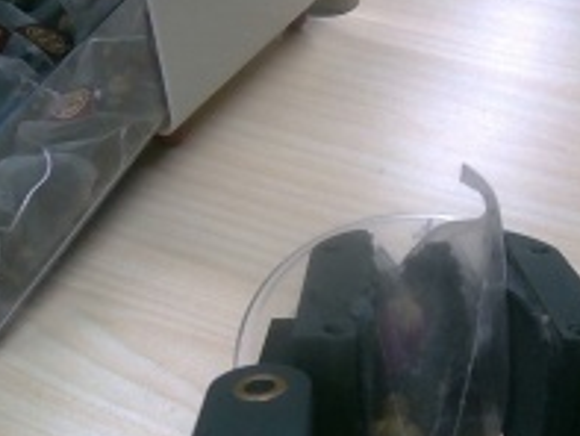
How far is the surface at (x=4, y=357) from where the picture was taken, in millimetres? Number only.
Answer: 226
Is the camera more than 700 millimeters away from the surface at (x=357, y=187)?
Answer: no
Say the depth of the surface at (x=189, y=204). (in millimetres) Number only.
Answer: 276
Let me know the depth of the surface at (x=507, y=190). (in millimetres) Number only.
Answer: 277
Estimate the camera's range to the surface at (x=510, y=331). (in millimetres) Number only.
Answer: 82
What distance separates the surface at (x=231, y=7) from the camera, in millimetres? Number only.
Answer: 290
Say the depth of the surface at (x=7, y=237). (in millimetres) Number only.
Answer: 217
